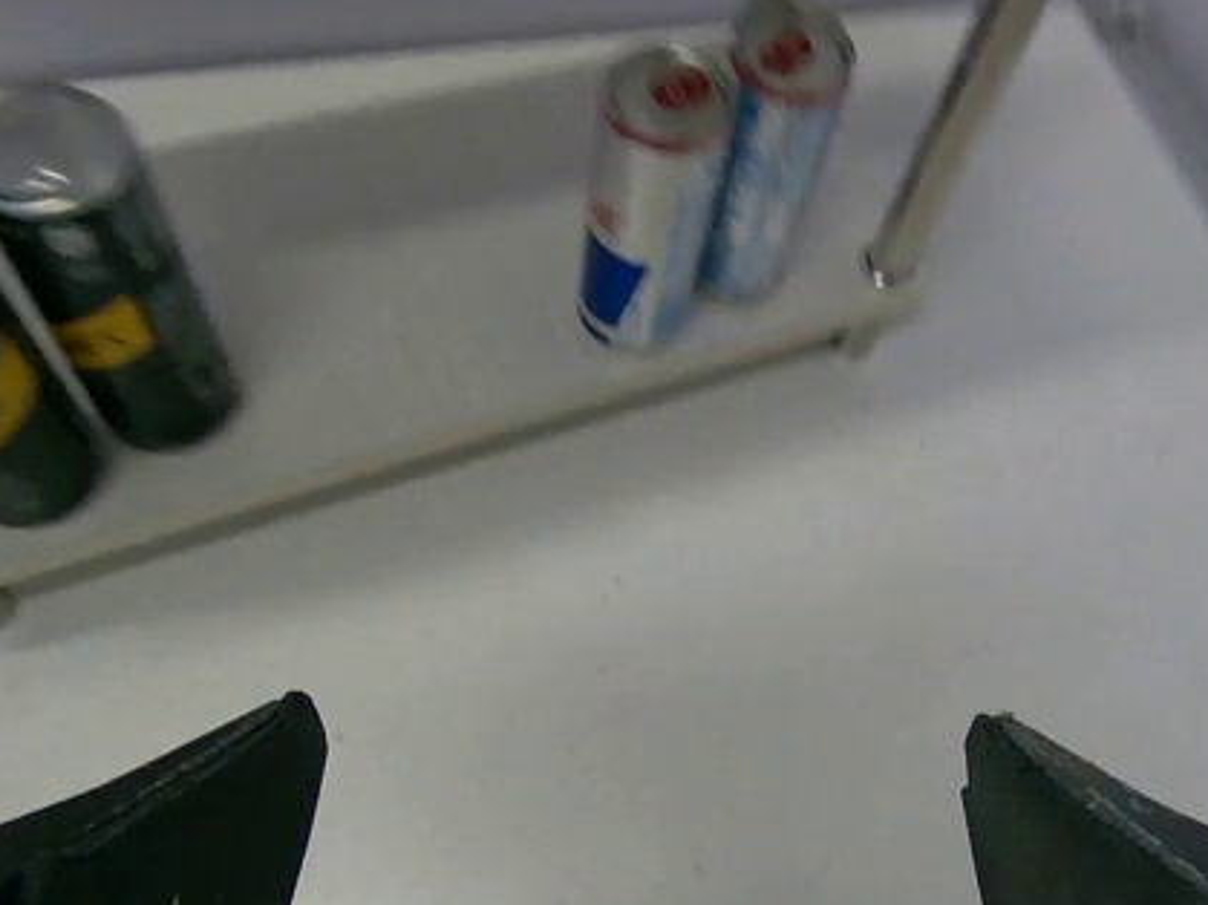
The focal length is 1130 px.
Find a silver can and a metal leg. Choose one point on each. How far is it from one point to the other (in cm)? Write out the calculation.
Silver can: pixel (667, 96), depth ≈ 42.7 cm
Metal leg: pixel (1019, 1), depth ≈ 43.7 cm
Difference across the image ≈ 14.4 cm
Depth difference = 43.7 - 42.7 = 1.0 cm
Distance = √(difference across the image² + depth difference²) = √(14.4² + 1.0²) = 14.4 cm
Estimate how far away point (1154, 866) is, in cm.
9.2
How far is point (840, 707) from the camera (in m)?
0.552
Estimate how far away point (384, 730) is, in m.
0.510
